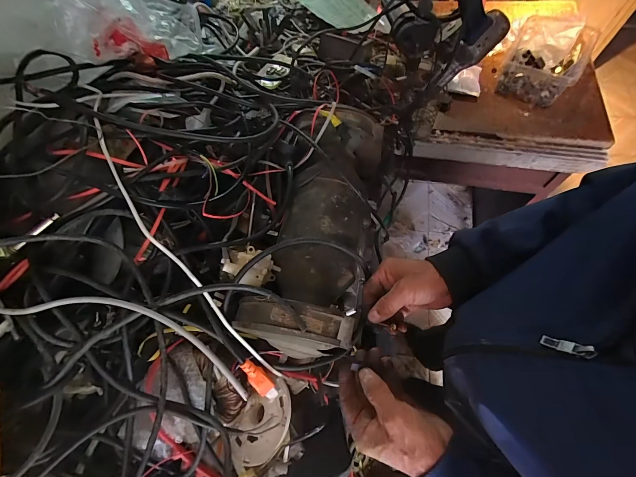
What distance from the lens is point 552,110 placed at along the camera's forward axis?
0.775 meters

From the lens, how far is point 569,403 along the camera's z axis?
21.4 cm

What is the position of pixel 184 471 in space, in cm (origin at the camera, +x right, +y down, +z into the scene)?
(-15.9, 27.7, 36.0)

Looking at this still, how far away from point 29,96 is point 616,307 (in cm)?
73.1

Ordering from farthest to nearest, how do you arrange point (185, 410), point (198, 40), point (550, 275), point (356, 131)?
point (198, 40), point (356, 131), point (185, 410), point (550, 275)

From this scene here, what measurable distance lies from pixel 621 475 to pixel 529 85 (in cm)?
89.2

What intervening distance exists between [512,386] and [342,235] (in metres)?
0.246

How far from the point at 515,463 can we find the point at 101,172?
51.6cm

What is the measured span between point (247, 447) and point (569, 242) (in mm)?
439

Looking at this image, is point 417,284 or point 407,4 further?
point 407,4

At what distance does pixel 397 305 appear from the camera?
1.229 ft

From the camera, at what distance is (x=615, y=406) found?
0.633ft

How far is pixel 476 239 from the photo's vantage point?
0.363 m

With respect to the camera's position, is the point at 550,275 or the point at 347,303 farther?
the point at 347,303

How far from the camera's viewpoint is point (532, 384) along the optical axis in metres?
0.232

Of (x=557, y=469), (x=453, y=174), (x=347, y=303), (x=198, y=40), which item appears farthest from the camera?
(x=453, y=174)

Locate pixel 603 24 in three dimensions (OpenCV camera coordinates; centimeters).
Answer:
(159.0, -119.0, 168.4)

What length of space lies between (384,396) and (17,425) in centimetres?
43.3

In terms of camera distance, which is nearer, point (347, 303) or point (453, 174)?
point (347, 303)

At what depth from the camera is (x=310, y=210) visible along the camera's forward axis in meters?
0.430

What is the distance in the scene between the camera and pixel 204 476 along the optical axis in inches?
14.41

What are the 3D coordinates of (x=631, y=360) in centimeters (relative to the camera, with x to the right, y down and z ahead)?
(19.6, 7.6, 19.0)

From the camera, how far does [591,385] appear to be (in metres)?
0.205
